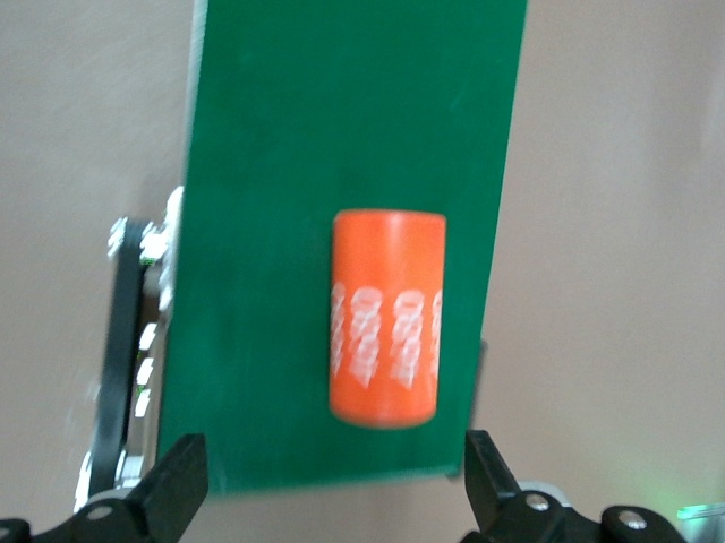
**What's the distance from my viewpoint to the surface at 78,453? No need to be exact.**
~23 centimeters

**What's the camera depth reading for the surface at 261,267? No need to be exact.**
~19 centimeters

**camera to the surface at 394,513 longer than camera to the surface at 512,507?**
Yes

**Checking: how far is the surface at 78,453 from the surface at 488,182? No need to be exact.**
~26 centimeters

